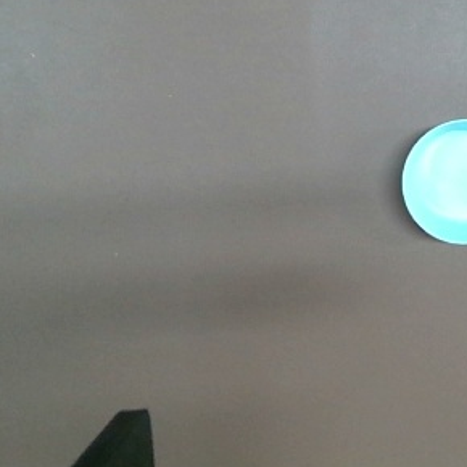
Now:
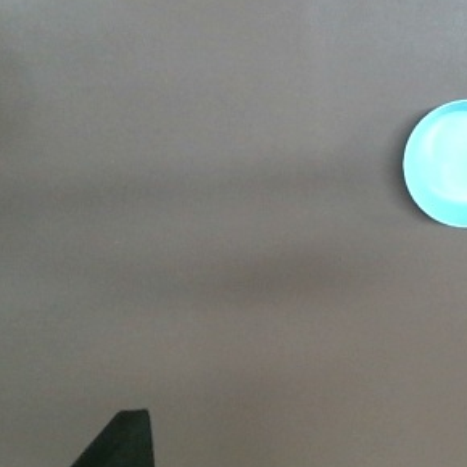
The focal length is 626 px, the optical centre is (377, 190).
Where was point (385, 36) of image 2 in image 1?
[386, 56]
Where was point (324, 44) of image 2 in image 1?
[326, 63]
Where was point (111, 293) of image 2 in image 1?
[109, 306]
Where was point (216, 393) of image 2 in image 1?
[211, 408]
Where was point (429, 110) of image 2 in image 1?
[427, 129]
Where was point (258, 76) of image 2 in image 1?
[260, 93]
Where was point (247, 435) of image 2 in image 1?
[240, 450]
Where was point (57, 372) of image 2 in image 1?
[51, 385]
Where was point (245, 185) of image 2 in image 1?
[245, 200]
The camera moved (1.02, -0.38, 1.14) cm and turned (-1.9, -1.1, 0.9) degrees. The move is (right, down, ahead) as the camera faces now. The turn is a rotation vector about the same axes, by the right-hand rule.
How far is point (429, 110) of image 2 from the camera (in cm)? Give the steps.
Match in image 1: (427, 129)
Lens distortion: small
Corrected for the turn = (427, 129) rotated by (1.9, 1.1, -0.9) degrees = (438, 107)
Disparity in x = 438 − 429 = 9 px, too small to triangulate
Estimated depth ≈ 61.2 cm
